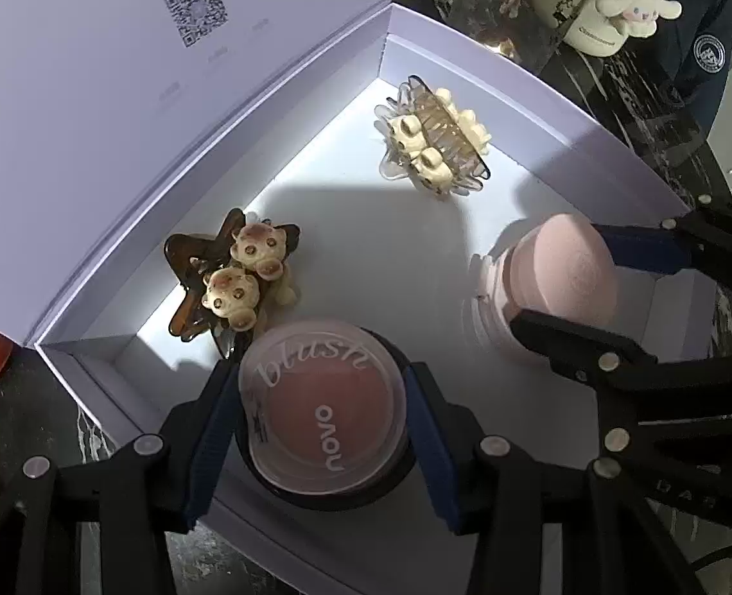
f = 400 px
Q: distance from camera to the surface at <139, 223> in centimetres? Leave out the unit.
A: 11.3
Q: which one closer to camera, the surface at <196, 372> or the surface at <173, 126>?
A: surface at <173, 126>
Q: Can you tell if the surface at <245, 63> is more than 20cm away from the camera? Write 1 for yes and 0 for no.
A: 0
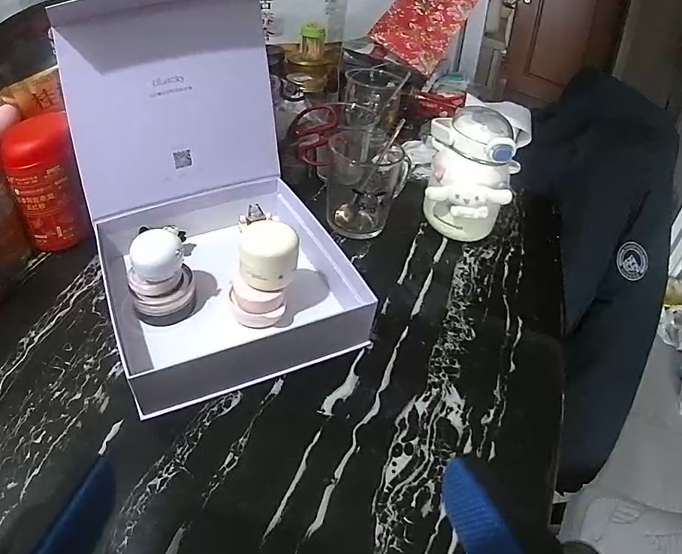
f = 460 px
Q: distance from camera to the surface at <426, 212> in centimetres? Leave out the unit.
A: 59.4
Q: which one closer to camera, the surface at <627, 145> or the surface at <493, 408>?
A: surface at <493, 408>
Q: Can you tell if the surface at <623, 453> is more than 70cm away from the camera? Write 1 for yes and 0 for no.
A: 1
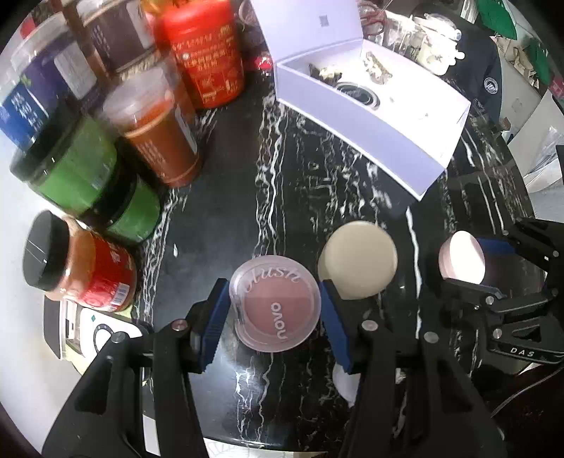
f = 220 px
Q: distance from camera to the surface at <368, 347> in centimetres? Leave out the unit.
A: 6.2
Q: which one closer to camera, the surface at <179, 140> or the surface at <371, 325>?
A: surface at <371, 325>
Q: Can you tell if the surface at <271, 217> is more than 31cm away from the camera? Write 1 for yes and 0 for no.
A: 0
